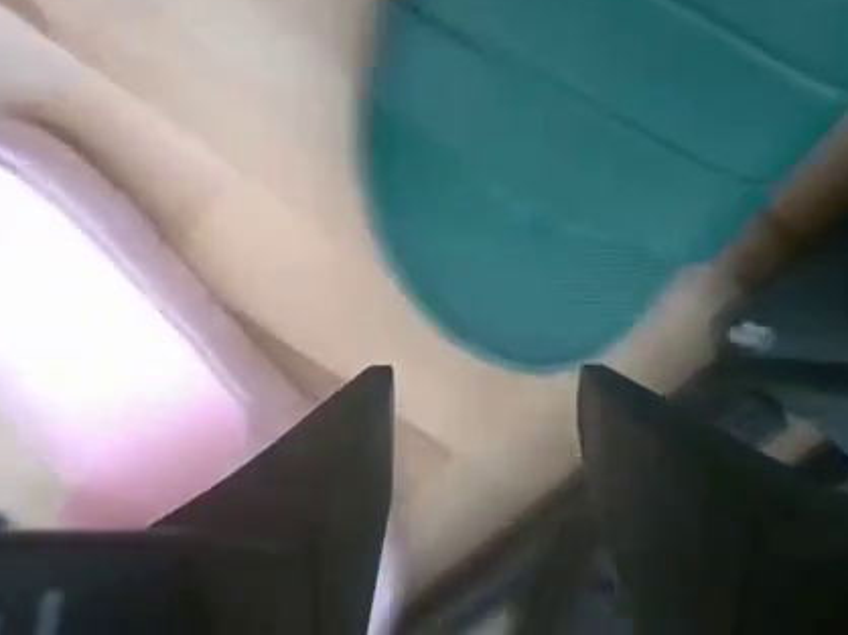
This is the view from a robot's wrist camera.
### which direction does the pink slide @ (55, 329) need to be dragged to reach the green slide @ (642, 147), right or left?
Right.

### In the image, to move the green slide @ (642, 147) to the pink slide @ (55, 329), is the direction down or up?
Down.

